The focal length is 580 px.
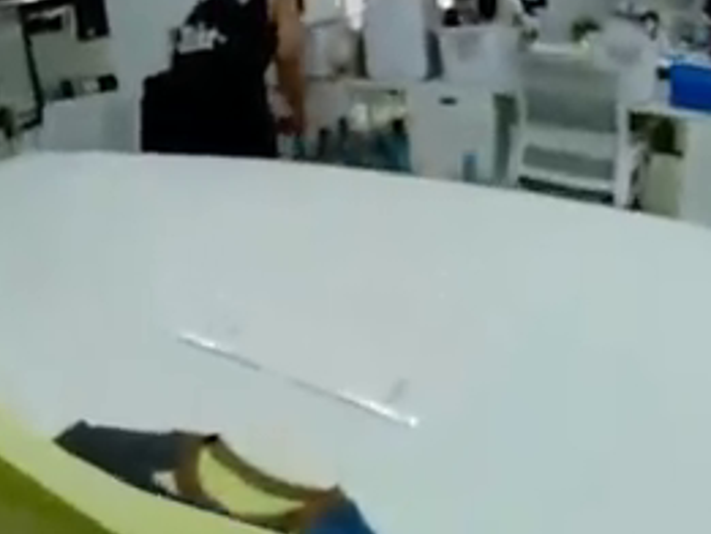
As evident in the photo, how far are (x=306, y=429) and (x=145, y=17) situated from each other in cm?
335.8

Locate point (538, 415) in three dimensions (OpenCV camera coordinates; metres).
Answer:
(0.153, 0.119, 0.449)

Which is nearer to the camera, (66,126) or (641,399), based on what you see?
(641,399)

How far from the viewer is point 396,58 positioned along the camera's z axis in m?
2.479

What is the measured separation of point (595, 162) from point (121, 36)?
2.891 metres

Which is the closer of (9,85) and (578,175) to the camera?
(578,175)

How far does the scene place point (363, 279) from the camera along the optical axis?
69.0 cm

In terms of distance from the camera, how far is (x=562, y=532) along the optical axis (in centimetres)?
33.7

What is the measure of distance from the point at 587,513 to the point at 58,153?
72.15 inches

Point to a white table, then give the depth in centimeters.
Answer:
[627, 426], 42.4 centimeters

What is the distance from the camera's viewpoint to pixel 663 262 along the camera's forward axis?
0.690 m

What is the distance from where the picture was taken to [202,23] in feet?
8.342

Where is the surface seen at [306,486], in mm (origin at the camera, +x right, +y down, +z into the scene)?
(-32, 156, 390)

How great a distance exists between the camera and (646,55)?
1.899 metres

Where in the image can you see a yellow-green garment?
[23, 532]

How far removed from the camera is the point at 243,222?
0.896 metres

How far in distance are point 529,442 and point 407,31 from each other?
2311 millimetres

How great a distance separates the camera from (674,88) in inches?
73.83

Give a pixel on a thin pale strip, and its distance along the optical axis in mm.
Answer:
(298, 380), 516 mm
